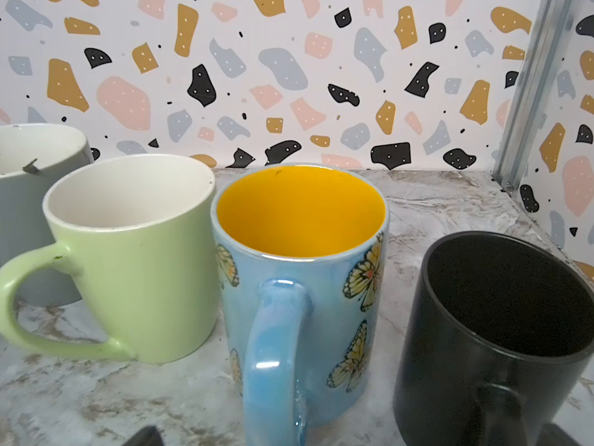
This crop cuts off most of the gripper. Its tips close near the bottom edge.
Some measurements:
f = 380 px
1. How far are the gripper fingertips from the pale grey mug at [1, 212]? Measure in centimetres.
About 23.6 cm.
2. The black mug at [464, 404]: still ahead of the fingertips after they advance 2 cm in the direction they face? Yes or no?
Yes
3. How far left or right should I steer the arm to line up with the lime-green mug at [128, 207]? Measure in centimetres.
13.6 cm left or so.
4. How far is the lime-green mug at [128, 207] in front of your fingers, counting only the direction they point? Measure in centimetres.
14.7 cm or so.
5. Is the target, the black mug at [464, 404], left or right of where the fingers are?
Right, judging by the image.
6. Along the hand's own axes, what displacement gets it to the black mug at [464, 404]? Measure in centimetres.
Go 4.8 cm right, 4.7 cm down and 5.2 cm forward.
